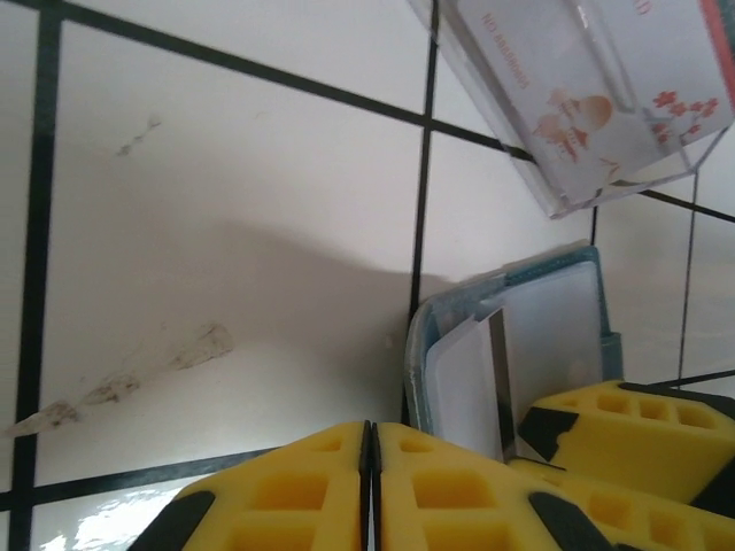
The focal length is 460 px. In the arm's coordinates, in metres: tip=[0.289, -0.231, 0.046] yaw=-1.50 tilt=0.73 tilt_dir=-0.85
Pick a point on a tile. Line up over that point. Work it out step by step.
Tile: pixel (256, 217)
Going straight down, the gripper lands at: (292, 397)
Offset right in the image ≈ -0.011 m
Offset up in the image ≈ 0.049 m
Image right, in the arm's axes = (cos(yaw), sin(yaw)) = (cos(-1.50), sin(-1.50)) = (0.071, -0.997)
Image up, in the arm's axes = (-sin(yaw), cos(yaw)) = (0.997, 0.071)
Move = offset right × image right + offset up × image up = -0.011 × (0.071, -0.997) + 0.049 × (0.997, 0.071) = (0.048, 0.014) m
Goal = tip + move = (0.289, -0.231) + (0.048, 0.014) = (0.337, -0.217) m
Length of the move = √(0.048² + 0.014²) = 0.050 m
Lined up already (within 0.02 m)? 0.050 ≥ 0.02, so no
